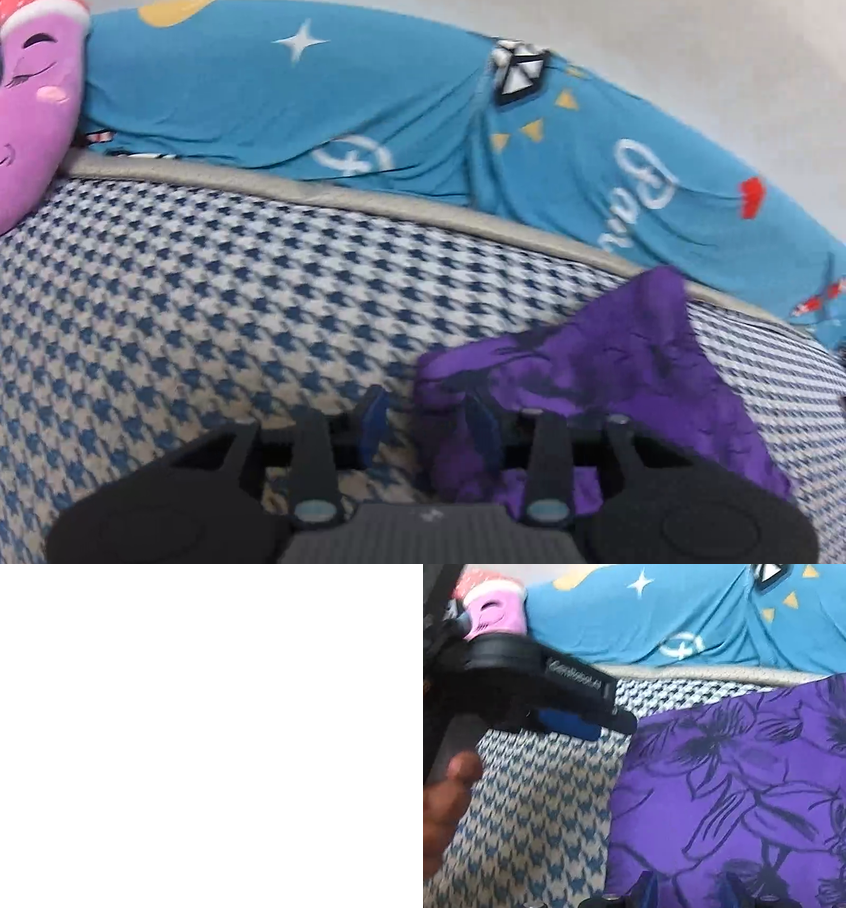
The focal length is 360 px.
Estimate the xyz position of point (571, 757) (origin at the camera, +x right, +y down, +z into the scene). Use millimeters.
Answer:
(-71, 22, 398)

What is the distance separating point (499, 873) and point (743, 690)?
33.2 cm

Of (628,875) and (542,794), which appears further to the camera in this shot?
(542,794)

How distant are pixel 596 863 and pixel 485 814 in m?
0.16

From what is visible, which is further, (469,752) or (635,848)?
(635,848)

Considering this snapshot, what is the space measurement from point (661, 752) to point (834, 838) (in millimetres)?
139

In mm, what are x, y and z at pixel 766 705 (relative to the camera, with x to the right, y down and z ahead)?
(102, -26, 264)

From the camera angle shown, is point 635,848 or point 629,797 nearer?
point 635,848

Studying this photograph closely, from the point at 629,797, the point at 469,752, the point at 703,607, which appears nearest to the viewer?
the point at 469,752

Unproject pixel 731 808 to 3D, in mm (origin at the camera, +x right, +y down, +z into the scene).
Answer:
(59, 44, 209)

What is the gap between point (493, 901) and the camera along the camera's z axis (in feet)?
0.83

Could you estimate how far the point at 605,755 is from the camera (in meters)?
0.38

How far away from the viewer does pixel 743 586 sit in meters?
0.43

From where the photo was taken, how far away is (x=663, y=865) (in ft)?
0.63

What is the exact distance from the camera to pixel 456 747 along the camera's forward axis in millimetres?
177

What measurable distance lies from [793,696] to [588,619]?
1.451ft

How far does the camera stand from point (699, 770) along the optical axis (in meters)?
0.24

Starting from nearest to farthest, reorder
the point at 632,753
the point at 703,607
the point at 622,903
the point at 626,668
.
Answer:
the point at 622,903 → the point at 632,753 → the point at 703,607 → the point at 626,668

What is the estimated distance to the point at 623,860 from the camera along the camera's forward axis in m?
0.20

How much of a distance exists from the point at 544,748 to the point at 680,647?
240mm

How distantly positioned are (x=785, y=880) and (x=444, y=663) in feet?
0.66

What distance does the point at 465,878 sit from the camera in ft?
0.91

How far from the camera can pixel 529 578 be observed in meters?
0.79
